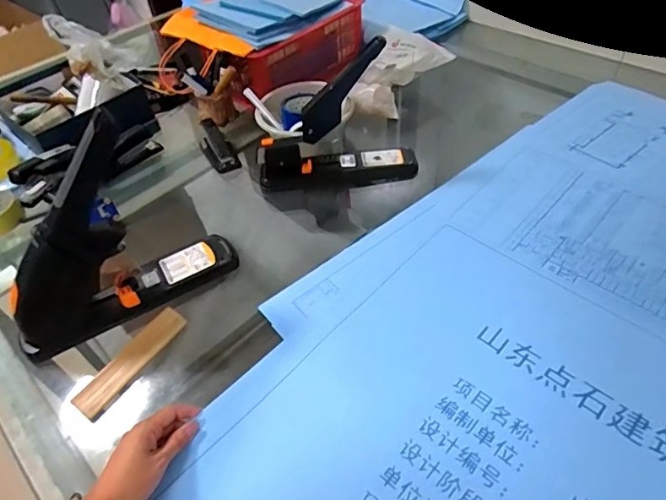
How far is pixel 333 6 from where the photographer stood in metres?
1.089

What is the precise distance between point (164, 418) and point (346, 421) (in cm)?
21.6

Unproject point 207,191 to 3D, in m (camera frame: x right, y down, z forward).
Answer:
(-0.560, -0.261, 2.106)

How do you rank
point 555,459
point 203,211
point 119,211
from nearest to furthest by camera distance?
point 555,459 < point 119,211 < point 203,211

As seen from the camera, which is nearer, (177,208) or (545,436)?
(545,436)

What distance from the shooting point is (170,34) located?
3.368 feet

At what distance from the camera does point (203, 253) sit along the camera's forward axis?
2.544ft

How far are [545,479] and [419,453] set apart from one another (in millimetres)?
134

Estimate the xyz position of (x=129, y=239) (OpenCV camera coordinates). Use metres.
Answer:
(-0.600, -0.031, 1.395)

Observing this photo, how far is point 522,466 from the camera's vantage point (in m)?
0.522

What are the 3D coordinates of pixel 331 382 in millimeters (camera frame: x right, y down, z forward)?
(-2, 170, 608)

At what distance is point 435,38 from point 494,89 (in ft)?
0.937

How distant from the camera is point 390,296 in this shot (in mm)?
696

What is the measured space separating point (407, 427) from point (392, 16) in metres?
1.167

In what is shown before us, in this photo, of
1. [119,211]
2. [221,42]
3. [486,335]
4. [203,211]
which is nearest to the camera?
[486,335]

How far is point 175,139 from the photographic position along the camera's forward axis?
3.886 feet

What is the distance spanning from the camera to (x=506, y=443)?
540 millimetres

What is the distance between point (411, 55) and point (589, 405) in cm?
78.0

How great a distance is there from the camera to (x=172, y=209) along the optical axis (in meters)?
1.456

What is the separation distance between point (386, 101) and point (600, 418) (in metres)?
0.721

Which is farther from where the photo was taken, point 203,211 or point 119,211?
point 203,211

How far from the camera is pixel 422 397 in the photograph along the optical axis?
583mm
